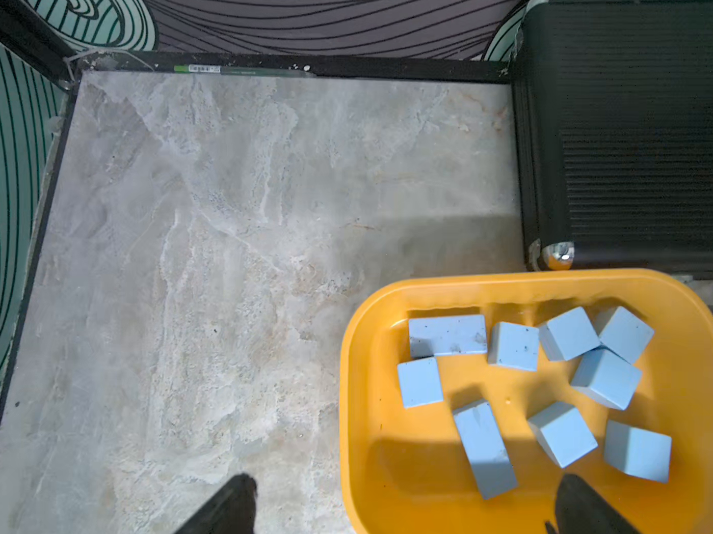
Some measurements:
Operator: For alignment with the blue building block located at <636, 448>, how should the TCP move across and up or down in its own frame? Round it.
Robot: 6 in right, 4 in down
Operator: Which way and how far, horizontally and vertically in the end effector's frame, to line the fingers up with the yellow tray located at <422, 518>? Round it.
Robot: 1 in right, 6 in down
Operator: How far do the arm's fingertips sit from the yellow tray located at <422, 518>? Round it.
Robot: ~7 in
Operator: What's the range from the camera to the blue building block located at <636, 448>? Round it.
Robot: ~9 in
